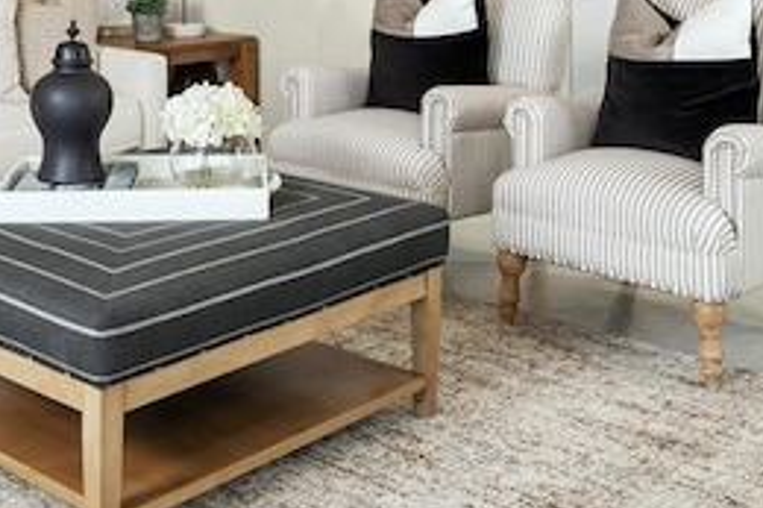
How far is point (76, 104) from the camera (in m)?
2.889
